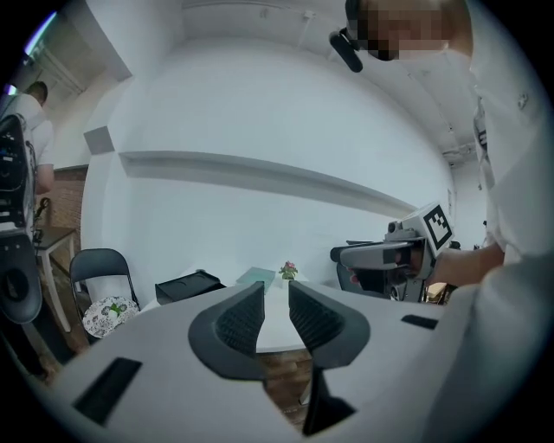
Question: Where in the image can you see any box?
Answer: (188, 285)

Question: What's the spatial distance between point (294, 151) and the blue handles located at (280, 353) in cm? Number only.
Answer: Not visible

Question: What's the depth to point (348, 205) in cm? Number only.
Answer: 102.5

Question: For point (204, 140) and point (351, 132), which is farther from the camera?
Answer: point (351, 132)

